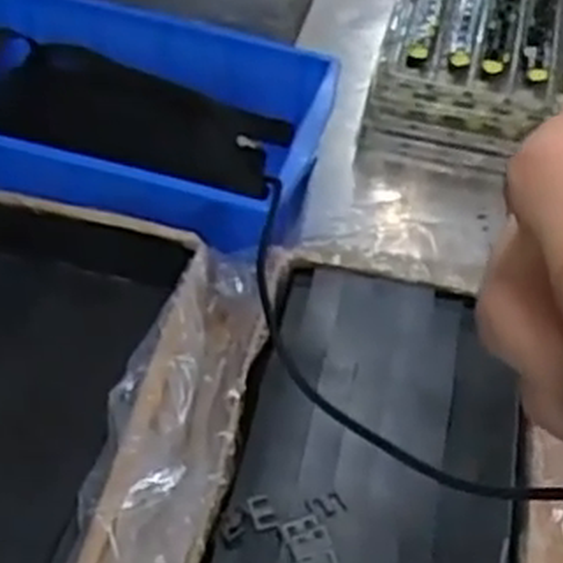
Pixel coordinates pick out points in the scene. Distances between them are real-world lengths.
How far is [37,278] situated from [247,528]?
0.313 meters

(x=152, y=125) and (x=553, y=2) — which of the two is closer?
(x=152, y=125)

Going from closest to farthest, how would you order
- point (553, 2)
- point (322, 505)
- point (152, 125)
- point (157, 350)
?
point (322, 505)
point (157, 350)
point (152, 125)
point (553, 2)

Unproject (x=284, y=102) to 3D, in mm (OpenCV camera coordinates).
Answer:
(3, -175, 996)

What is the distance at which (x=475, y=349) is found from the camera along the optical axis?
0.786 metres

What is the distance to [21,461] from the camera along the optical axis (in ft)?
2.589

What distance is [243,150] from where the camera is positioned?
890mm

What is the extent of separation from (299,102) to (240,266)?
0.245 meters

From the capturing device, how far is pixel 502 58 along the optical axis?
3.307ft

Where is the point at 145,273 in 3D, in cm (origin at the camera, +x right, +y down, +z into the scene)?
(-11.4, -0.6, 83.5)

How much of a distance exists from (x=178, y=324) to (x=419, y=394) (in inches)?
7.22

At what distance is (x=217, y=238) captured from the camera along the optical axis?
83.9 cm

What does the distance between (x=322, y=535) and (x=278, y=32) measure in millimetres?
631

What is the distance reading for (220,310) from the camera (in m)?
0.812

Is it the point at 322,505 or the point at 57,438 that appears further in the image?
the point at 57,438

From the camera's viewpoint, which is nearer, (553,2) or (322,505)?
(322,505)

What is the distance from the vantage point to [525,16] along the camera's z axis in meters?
1.051

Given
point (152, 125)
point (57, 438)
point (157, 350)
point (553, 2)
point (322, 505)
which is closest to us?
point (322, 505)

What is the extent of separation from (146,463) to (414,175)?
0.499m

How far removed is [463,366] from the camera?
2.575ft

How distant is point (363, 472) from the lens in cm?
66.3

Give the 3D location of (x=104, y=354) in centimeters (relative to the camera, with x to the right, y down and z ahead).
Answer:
(-14.8, 6.1, 82.8)

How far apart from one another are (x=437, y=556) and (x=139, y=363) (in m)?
0.245
